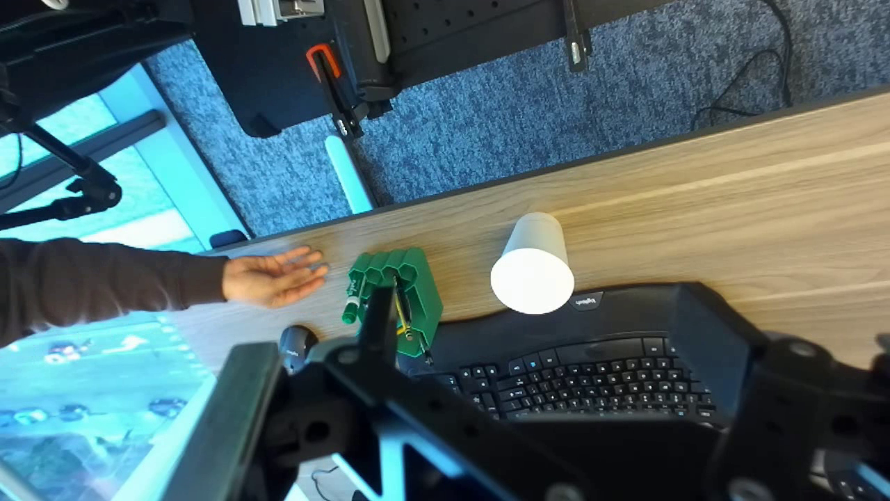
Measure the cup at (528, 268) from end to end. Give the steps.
True size ≈ 11.6 cm
Endpoints: (517, 221), (540, 313)
Size in pixels = √((540 - 517)² + (313 - 221)²) = 95 px
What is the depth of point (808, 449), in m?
0.081
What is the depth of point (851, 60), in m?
1.150
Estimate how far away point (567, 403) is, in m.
0.734
